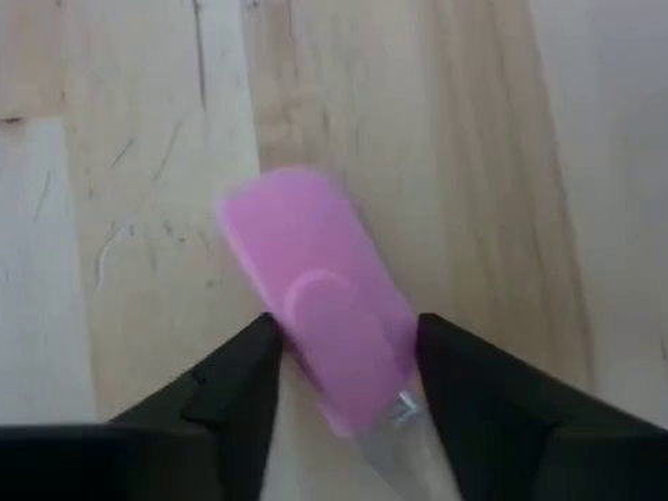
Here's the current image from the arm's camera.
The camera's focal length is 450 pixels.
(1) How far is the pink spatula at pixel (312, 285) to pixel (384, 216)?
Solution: 2.6cm.
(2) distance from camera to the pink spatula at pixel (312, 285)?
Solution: 9.9cm.
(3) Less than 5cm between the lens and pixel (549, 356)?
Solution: No.
